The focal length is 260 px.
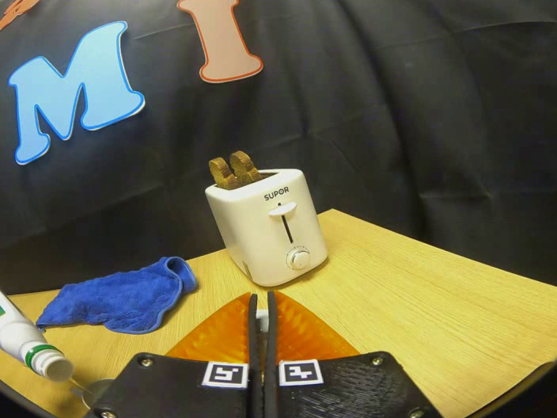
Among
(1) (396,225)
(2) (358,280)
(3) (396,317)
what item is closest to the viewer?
(3) (396,317)

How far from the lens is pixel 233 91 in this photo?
1.695 ft

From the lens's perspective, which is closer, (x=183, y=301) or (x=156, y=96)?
(x=183, y=301)

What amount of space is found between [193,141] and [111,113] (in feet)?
0.642

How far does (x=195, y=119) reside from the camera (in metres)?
0.490

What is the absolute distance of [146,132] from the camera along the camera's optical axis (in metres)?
0.447

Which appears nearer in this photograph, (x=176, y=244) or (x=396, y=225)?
(x=176, y=244)

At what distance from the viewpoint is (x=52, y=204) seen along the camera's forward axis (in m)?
0.383

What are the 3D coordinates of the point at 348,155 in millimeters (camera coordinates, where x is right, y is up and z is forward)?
(175, 145, 591)

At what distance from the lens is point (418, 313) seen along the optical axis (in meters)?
0.208

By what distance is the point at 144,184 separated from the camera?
46.8 cm

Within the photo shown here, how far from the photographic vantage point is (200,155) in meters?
0.510

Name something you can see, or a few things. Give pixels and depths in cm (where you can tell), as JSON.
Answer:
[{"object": "tilted bottle", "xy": [0, 321]}, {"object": "white toaster", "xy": [269, 226], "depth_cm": 31.5}]

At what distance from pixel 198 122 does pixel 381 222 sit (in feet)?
1.670

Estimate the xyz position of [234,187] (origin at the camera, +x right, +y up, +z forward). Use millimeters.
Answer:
(-67, 37, 378)

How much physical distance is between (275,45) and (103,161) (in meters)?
0.536

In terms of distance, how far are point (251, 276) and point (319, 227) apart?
4.92 inches

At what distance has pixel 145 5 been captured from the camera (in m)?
0.361
